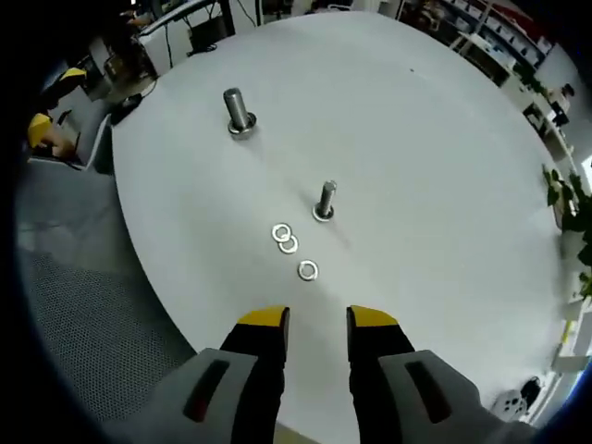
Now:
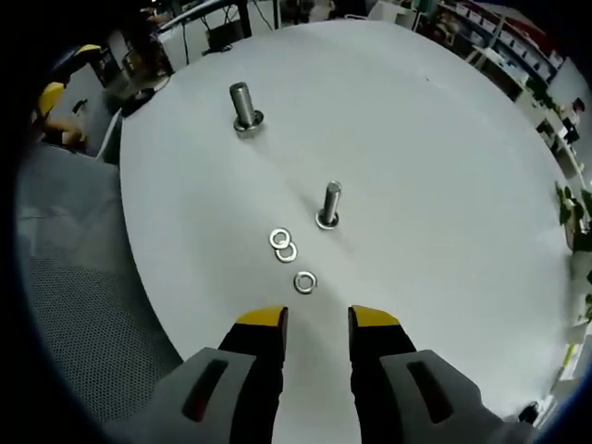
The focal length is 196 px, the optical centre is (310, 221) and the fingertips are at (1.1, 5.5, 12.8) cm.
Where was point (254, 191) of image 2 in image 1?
[253, 191]
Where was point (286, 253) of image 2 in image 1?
[288, 246]
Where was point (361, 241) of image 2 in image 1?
[355, 231]
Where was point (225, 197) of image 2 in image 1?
[225, 198]
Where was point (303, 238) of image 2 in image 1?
[303, 230]
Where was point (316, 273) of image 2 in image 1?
[317, 262]
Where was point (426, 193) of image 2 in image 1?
[414, 184]
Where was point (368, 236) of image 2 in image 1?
[361, 226]
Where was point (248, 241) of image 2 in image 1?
[251, 237]
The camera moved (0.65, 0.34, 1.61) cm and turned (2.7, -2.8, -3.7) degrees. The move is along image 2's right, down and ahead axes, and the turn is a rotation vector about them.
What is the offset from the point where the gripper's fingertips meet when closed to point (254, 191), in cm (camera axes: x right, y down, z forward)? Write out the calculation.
Same point in image 1: (253, 191)
Lens distortion: small
With the camera's turn undone = (253, 191) rotated by (-2.7, 2.8, 3.7) degrees = (265, 197)
Parallax in x = 265 - 254 = 11 px
Pixels from centre = 265 - 310 = -45 px
Depth = (focal length * move right - pixels from centre * move ahead) / parallax = (196 * 0.65 - (-45) * 1.61) / 11 = (127.4 - (-72.45)) / 11 = 199.85 / 11 = 18.2 cm
Right of the camera ≈ -5.4 cm
Down from the camera ≈ -2.9 cm
Offset = (right, down, depth) - fingertips = (-5.4, -2.9, 18.2) - (1.1, 5.5, 12.8) = (-6.5, -8.4, 5.4) cm
Is that point where the fingertips would close? no
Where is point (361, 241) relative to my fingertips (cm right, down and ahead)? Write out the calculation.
Same point in image 1: (355, 231)
Lens distortion: small
With the camera's turn undone = (355, 231) rotated by (-2.7, 2.8, 3.7) degrees = (364, 244)
Parallax in x = 364 - 361 = 3 px, too small to triangulate
Estimated depth ≈ 16.6 cm
Right of the camera = (x - centre x) * depth / focal length = (361 - 310) * 16.6 / 196 = 4.3 cm
Down from the camera = (y - centre y) * depth / focal length = (241 - 221) * 16.6 / 196 = 1.7 cm
Offset = (right, down, depth) - fingertips = (4.3, 1.7, 16.6) - (1.1, 5.5, 12.8) = (3.2, -3.8, 3.8) cm
Is that point where the fingertips would close? no
